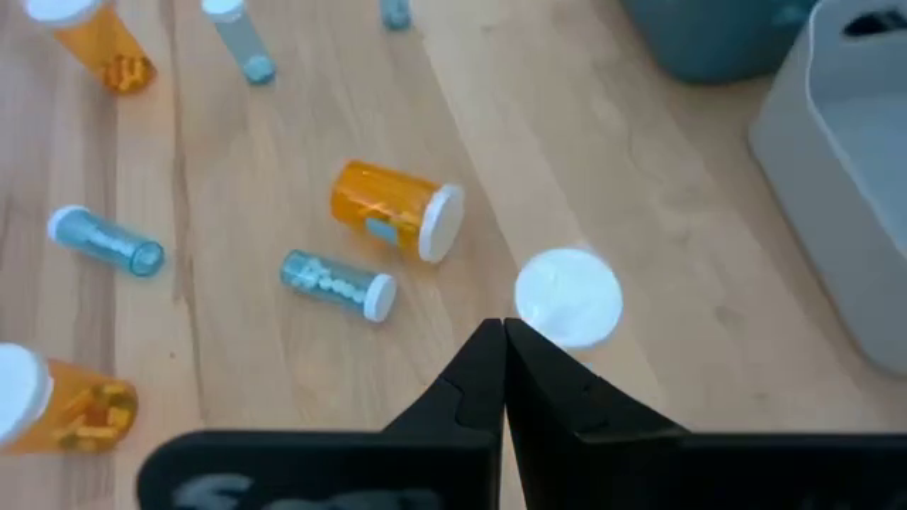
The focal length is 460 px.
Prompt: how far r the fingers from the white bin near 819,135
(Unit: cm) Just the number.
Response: 23.2

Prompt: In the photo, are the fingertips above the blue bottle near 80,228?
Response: no

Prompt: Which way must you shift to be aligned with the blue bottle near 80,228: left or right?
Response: left

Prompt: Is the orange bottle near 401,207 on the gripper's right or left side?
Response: left

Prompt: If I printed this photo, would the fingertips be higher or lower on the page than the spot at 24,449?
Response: higher

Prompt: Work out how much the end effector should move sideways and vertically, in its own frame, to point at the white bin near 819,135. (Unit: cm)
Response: right: 17.7 / up: 3.2

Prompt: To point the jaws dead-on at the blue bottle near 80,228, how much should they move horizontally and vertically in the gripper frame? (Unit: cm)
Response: left: 23.4 / down: 2.3

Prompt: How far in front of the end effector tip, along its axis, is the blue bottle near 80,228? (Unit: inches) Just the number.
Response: 6.4

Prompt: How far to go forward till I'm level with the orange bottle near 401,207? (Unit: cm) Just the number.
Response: 14.4

